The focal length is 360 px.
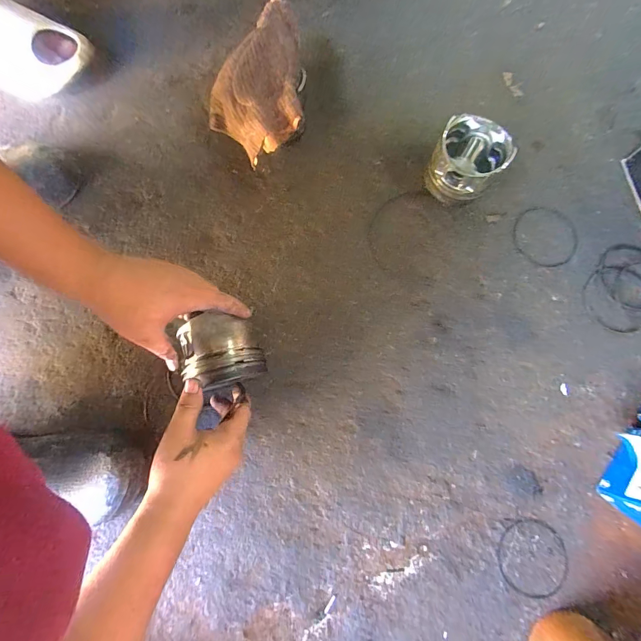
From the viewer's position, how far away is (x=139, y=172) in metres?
0.542

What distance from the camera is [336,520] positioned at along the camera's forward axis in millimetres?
448

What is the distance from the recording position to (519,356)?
1.616 ft

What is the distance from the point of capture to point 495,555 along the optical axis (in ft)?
1.456

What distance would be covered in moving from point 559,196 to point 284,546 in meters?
0.632

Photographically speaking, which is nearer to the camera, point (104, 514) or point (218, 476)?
point (218, 476)

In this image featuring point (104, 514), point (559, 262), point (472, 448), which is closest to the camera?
point (104, 514)

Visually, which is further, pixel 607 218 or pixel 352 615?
pixel 607 218

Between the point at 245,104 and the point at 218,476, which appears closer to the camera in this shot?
the point at 218,476

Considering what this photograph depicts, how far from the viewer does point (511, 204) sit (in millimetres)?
532

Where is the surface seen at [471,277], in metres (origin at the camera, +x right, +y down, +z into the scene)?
(0.220, -0.063, 0.519)

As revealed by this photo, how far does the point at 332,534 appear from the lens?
445mm

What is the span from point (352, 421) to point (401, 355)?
112 millimetres

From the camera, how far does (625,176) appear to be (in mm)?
544

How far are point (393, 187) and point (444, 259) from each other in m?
0.134

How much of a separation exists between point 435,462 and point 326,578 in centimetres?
19.7

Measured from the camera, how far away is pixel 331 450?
0.463 metres

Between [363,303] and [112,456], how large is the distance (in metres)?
0.362

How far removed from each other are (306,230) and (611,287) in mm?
447

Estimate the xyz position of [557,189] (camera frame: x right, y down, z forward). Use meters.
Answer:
(0.364, -0.201, 0.546)

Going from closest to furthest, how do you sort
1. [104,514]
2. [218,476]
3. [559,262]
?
1. [218,476]
2. [104,514]
3. [559,262]

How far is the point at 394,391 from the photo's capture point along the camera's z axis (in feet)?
1.577

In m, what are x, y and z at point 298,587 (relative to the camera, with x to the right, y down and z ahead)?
(-0.027, 0.327, 0.434)
